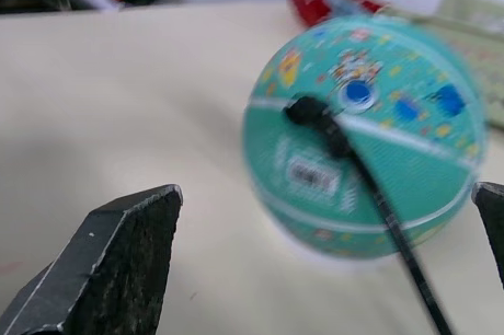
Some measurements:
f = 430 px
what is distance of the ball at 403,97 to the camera The camera sees the ball at 403,97 at a depth of 24.3 centimetres.
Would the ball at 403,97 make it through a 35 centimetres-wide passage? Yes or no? yes
